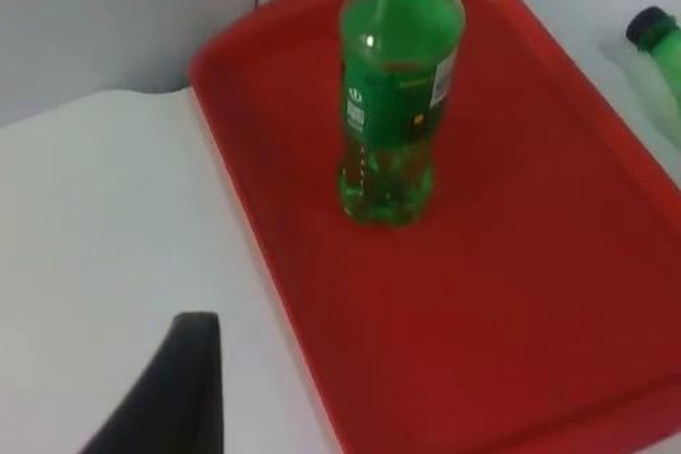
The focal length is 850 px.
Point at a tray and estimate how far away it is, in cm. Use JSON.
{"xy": [510, 323], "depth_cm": 49.4}
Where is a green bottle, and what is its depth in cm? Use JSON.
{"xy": [651, 31], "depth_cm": 58.1}
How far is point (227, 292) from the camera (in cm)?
52.2
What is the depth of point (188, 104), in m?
0.621
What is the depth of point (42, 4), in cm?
55.0
